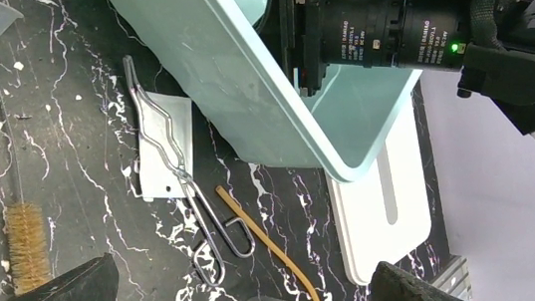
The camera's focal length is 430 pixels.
How far is it, along the gripper's heading, from the fingertips to the teal bin @ (x=191, y=11) in centimeters? -> 22.1 cm
Relative to the gripper, how far over to the left or right is the teal bin @ (x=191, y=11) in centimeters? -> left: 3.7 cm
